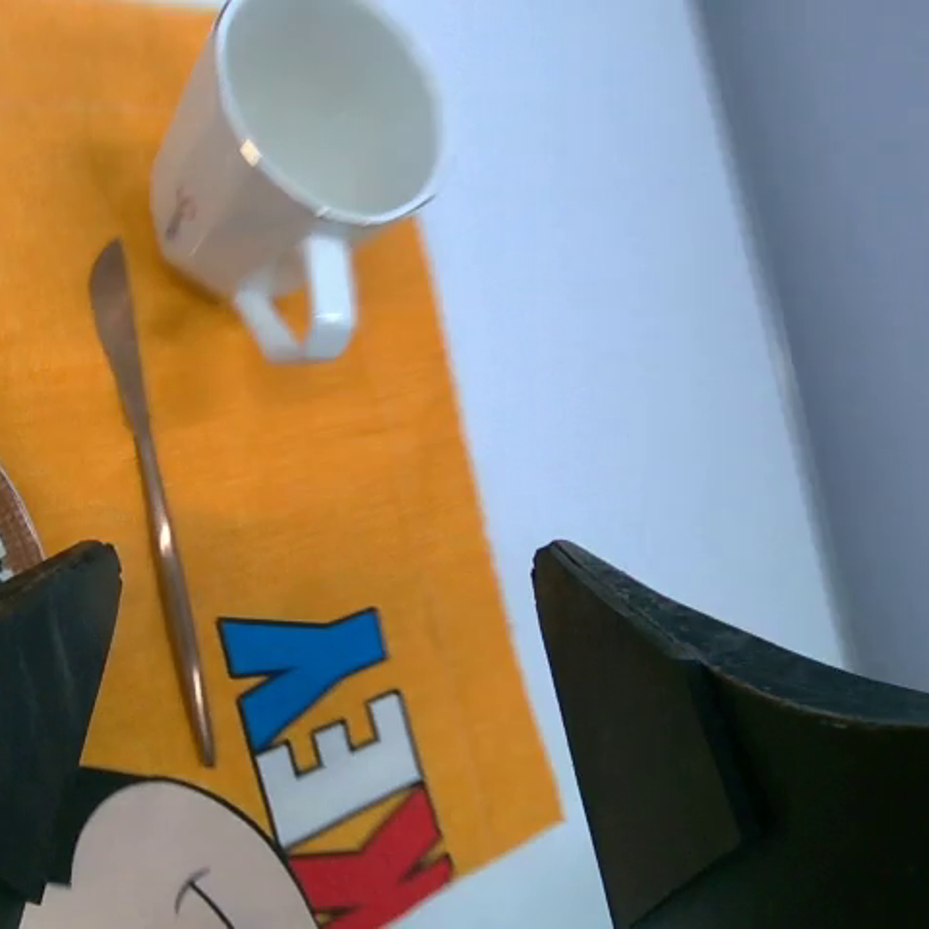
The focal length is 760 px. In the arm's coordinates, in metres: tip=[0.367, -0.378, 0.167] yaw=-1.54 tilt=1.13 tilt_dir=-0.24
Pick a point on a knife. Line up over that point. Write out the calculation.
Knife: at (149, 486)
Spot straight below the gripper: (133, 581)
Gap right in the image ≈ 0.004 m
Gap up in the image ≈ 0.037 m
Image right, in the arm's axes = (cos(yaw), sin(yaw)) = (cos(-1.54), sin(-1.54)) = (0.031, -1.000)
Image up, in the arm's axes = (-sin(yaw), cos(yaw)) = (1.000, 0.031)
Move = gap right × image right + gap up × image up = 0.004 × (0.031, -1.000) + 0.037 × (1.000, 0.031) = (0.037, -0.003) m
Target = tip + move = (0.367, -0.378) + (0.037, -0.003) = (0.404, -0.381) m
Distance to move = √(0.037² + (-0.003)²) = 0.037 m
Lined up already (within 0.02 m)? 0.037 ≥ 0.02, so no
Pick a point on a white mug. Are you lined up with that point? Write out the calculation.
White mug: at (312, 148)
Spot straight below the gripper: (133, 581)
Gap right in the image ≈ 0.039 m
Gap up in the image ≈ 0.151 m
Image right, in the arm's axes = (cos(yaw), sin(yaw)) = (cos(-1.54), sin(-1.54)) = (0.031, -1.000)
Image up, in the arm's axes = (-sin(yaw), cos(yaw)) = (1.000, 0.031)
Move = gap right × image right + gap up × image up = 0.039 × (0.031, -1.000) + 0.151 × (1.000, 0.031) = (0.152, -0.034) m
Target = tip + move = (0.367, -0.378) + (0.152, -0.034) = (0.519, -0.412) m
Distance to move = √(0.152² + (-0.034)²) = 0.156 m
Lined up (within 0.02 m)? 0.156 ≥ 0.02, so no
